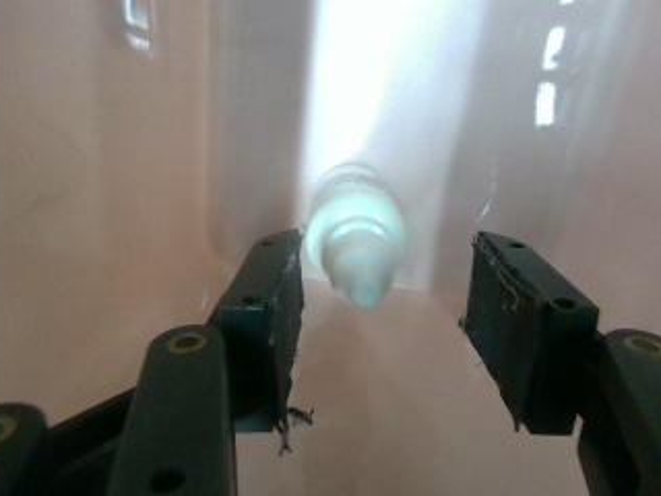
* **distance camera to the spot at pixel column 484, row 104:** 0.16 meters
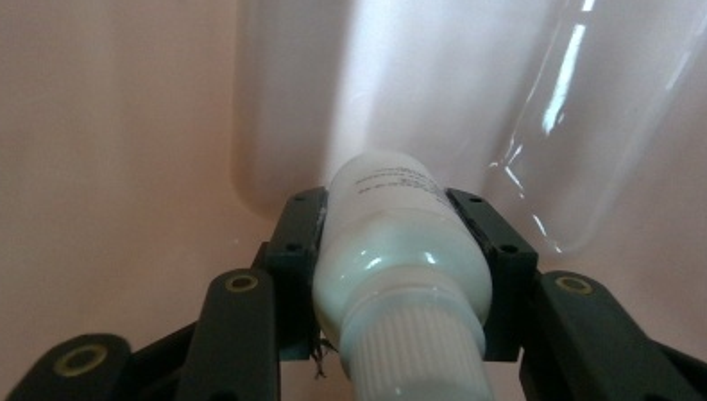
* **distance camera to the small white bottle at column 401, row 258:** 0.07 meters
